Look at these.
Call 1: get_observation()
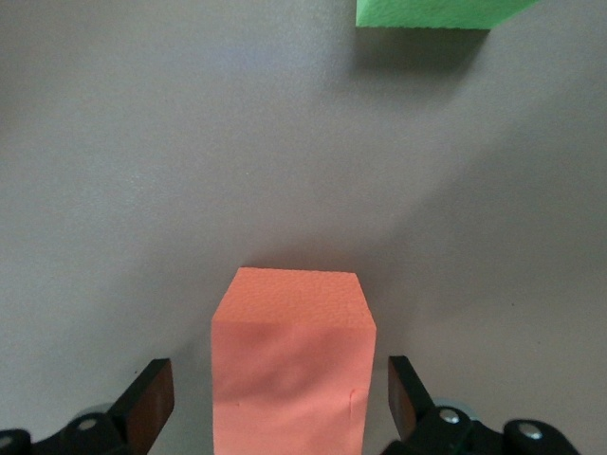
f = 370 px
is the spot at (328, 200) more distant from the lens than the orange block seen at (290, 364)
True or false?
True.

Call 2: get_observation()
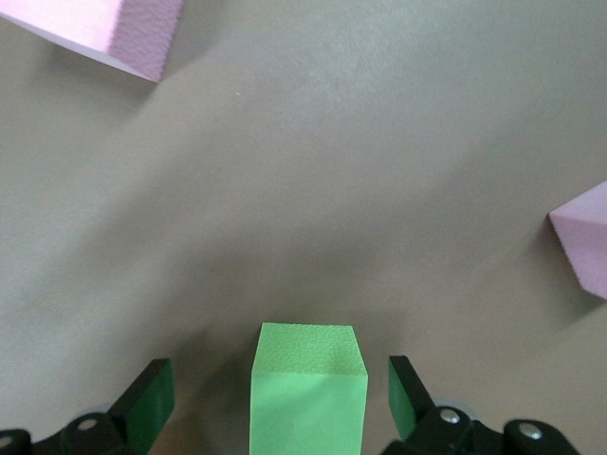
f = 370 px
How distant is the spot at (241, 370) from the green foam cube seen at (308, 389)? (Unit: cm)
8.7

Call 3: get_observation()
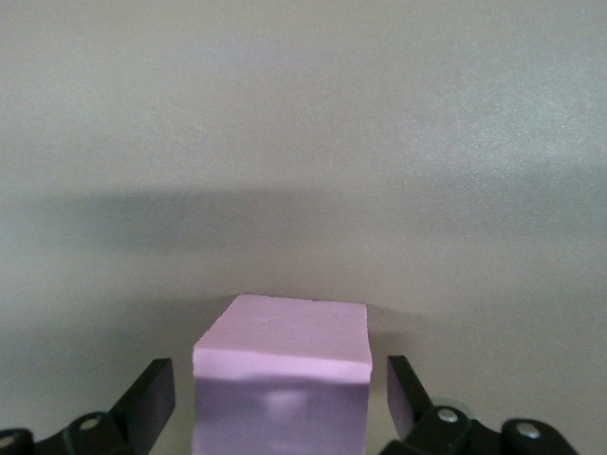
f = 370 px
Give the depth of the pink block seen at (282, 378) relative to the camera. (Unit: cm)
12.5

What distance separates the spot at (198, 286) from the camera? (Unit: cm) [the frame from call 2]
23.7

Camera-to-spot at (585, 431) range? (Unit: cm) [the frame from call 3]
17.7

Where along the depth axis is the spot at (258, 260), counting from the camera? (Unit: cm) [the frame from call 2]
23.5

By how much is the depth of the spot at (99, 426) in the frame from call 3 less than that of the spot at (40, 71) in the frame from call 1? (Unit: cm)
5.9

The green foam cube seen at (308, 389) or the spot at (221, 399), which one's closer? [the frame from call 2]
green foam cube seen at (308, 389)

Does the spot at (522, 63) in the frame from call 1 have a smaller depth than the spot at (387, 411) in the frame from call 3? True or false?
True.

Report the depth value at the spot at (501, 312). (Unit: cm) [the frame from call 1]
18.4

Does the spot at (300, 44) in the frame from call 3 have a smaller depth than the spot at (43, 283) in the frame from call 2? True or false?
True.

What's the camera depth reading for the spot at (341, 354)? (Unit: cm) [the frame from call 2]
19.9

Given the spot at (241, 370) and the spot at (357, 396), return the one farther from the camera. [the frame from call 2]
spot at (241, 370)

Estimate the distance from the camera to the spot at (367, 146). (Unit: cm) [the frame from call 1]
16.6

